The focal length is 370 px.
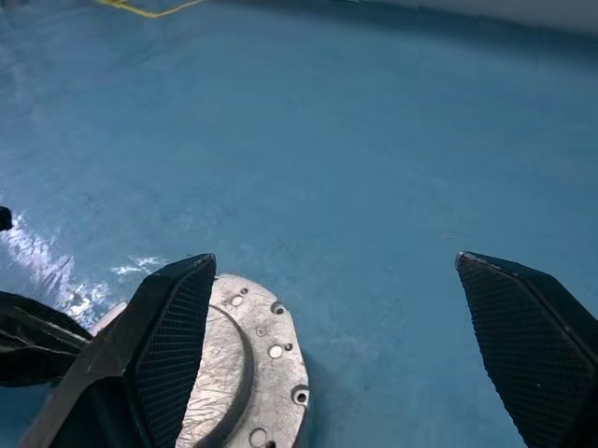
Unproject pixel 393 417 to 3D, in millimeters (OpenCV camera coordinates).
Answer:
(42, 82, 155)

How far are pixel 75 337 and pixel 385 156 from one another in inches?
9.07

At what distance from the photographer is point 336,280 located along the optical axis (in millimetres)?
207

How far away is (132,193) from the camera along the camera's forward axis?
0.908ft

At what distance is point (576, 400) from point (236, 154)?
10.63 inches

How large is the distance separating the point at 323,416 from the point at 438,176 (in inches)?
7.08

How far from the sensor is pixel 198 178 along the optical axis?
0.282 m

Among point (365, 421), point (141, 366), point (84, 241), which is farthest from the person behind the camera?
point (84, 241)

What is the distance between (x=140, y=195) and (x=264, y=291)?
15.3 cm

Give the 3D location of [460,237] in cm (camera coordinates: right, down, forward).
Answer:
(10.1, 0.9, 22.2)

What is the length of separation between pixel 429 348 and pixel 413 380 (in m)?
0.018

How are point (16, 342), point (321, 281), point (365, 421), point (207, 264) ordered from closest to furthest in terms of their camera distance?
point (207, 264) < point (16, 342) < point (365, 421) < point (321, 281)

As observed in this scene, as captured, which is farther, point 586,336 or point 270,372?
point 270,372

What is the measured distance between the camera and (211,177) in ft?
0.922

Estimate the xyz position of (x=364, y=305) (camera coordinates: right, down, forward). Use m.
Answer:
(0.038, 0.044, 0.194)

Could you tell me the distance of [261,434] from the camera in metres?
0.131

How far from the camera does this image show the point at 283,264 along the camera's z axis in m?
0.218

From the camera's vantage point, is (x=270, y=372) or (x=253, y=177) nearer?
(x=270, y=372)

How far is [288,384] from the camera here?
14.3 centimetres

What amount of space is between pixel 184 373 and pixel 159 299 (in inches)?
0.77

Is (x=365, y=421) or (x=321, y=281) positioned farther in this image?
(x=321, y=281)

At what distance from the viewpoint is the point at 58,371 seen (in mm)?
136

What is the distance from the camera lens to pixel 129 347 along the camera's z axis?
0.202ft
